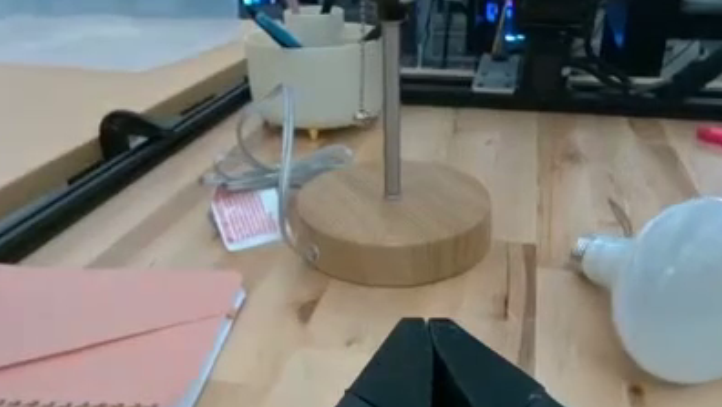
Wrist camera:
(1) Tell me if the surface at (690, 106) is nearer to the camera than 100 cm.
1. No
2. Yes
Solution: 2.
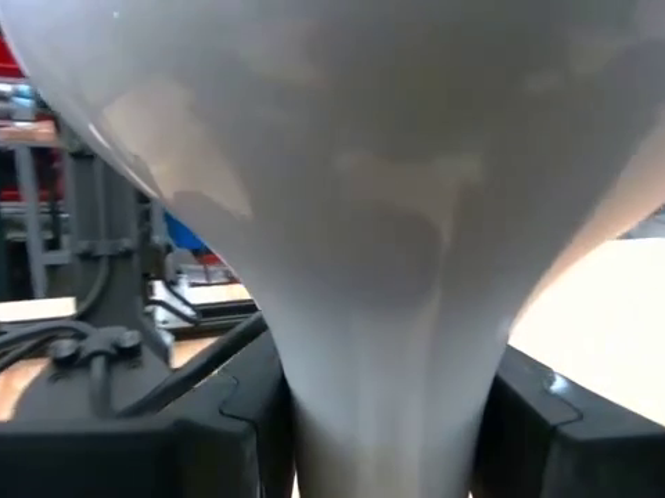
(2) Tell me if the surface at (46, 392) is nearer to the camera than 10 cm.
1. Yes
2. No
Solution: 2.
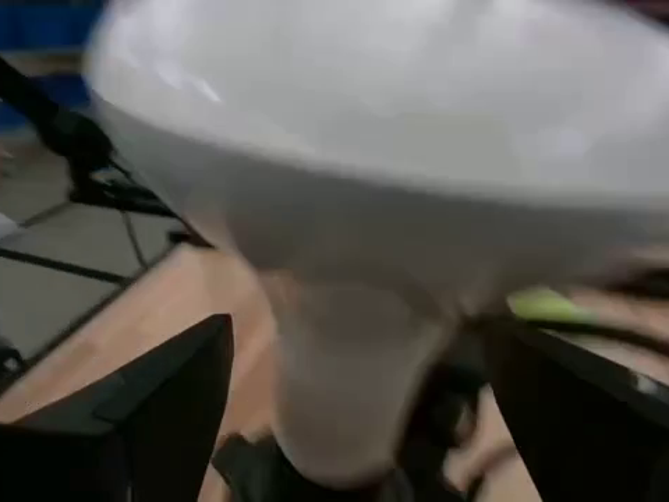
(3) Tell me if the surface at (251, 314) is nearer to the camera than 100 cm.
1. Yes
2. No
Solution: 1.
